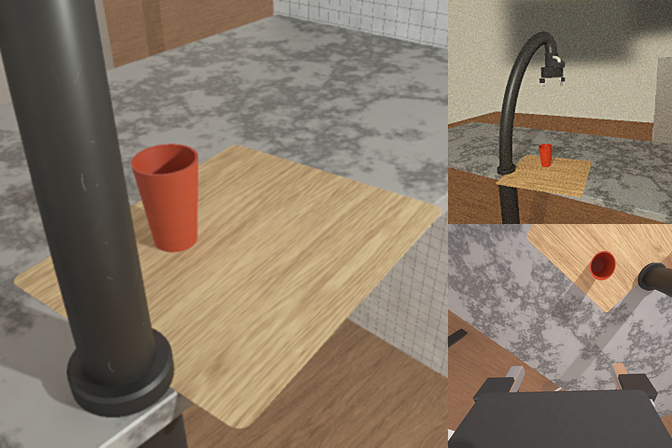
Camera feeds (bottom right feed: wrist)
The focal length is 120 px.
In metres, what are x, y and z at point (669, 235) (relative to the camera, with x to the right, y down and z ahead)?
(0.343, -0.313, 0.356)

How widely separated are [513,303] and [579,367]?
1.482ft

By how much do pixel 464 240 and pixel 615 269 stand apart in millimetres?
507

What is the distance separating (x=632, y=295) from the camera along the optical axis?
458 millimetres

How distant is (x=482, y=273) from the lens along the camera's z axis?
1.589 ft

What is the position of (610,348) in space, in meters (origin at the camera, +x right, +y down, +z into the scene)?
(0.255, 0.065, 0.599)

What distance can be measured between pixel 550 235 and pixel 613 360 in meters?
0.592

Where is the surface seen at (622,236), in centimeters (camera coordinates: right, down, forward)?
(19.7, -31.3, 37.4)

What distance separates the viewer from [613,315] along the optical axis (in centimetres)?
50.9

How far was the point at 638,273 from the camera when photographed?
0.418 meters

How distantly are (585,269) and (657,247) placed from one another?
9.53 inches

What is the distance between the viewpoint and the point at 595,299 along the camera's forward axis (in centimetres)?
48.3

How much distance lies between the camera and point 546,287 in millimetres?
483

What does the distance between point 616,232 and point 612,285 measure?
6.07 inches

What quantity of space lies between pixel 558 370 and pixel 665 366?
0.587 meters

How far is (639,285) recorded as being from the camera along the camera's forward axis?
43.2 cm

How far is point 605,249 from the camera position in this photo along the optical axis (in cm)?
39.7

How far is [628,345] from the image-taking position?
0.578m
